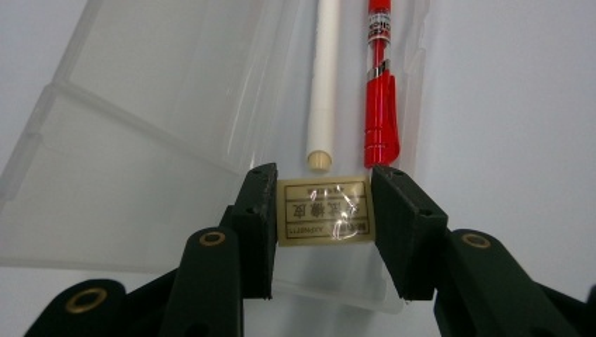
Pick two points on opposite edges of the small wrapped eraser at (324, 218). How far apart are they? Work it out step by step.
True size: about 2.0 cm
Opposite edges: (323, 179), (326, 243)
Size in the image = sqrt((326 - 323)^2 + (243 - 179)^2) = 64 px
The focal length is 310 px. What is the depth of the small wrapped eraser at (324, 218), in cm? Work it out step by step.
Depth = focal length * true size / size in the image = 310 * 2.0 / 64 = 9.7 cm
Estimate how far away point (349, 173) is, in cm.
14.9
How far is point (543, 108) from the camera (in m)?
0.151
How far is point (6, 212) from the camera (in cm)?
14.8
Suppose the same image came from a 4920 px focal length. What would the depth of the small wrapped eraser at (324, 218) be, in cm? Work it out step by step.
Depth = focal length * true size / size in the image = 4920 * 2.0 / 64 = 153.8 cm
